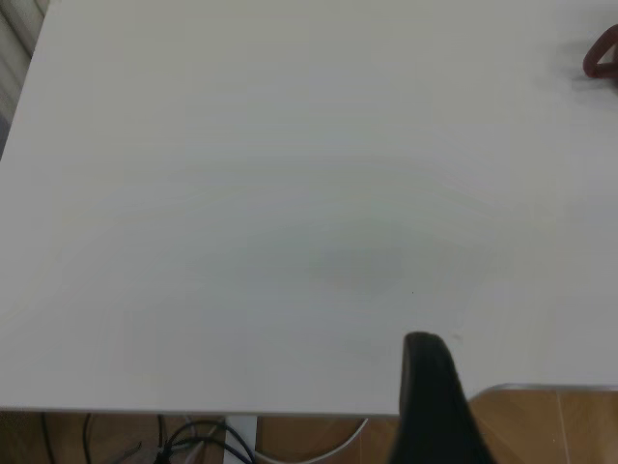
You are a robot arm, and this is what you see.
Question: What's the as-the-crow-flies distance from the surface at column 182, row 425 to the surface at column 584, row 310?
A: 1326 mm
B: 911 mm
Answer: B: 911 mm

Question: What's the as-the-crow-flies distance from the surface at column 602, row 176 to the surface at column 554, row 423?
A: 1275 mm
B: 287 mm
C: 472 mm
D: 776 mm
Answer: D: 776 mm

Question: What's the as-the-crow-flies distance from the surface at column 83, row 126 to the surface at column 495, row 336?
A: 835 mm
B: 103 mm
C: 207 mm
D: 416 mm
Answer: D: 416 mm

